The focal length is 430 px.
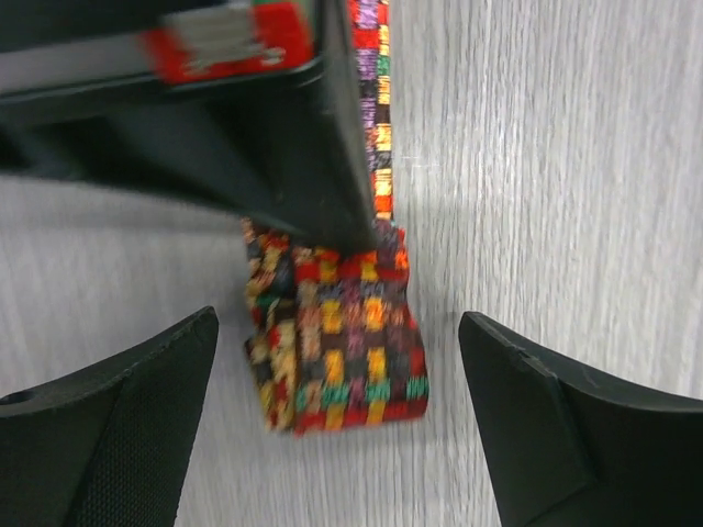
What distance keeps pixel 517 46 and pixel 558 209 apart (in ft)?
0.18

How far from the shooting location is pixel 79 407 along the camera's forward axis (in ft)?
0.23

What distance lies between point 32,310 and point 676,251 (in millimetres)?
233

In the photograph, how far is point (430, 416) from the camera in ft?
0.55

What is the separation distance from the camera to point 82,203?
0.14 metres

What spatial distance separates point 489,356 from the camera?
4.82 inches

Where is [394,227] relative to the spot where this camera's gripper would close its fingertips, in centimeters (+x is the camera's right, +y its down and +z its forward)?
(1.7, -3.0, -1.3)

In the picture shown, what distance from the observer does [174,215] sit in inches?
5.68

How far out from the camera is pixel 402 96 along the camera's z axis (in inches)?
5.48

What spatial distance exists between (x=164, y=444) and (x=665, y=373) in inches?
7.19

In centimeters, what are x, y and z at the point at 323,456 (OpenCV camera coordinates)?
(-1.2, 7.5, 17.0)

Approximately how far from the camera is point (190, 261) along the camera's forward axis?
14.8 cm

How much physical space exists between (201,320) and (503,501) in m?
0.10

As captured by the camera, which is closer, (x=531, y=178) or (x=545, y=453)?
(x=545, y=453)

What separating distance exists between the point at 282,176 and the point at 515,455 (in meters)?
0.09

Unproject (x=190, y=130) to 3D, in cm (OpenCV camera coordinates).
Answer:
(-3.1, -2.6, 8.2)

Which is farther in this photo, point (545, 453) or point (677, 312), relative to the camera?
point (677, 312)

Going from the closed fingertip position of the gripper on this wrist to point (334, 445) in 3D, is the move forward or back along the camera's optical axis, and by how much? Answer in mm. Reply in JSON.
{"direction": "forward", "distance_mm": 20}

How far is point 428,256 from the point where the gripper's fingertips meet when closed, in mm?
37

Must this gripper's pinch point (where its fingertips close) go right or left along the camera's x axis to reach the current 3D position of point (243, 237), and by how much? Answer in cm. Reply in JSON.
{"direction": "left", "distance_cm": 3.4}

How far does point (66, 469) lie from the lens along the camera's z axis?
0.219 feet

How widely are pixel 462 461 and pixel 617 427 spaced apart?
12.1 cm

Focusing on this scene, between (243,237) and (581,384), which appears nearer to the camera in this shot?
(581,384)

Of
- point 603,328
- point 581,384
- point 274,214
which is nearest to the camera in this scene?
point 581,384

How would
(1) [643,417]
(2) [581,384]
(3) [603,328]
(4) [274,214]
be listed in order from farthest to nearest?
1. (3) [603,328]
2. (4) [274,214]
3. (2) [581,384]
4. (1) [643,417]

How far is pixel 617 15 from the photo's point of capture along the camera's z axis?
0.14m

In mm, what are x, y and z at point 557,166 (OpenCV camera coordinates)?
(70, -34, 147)
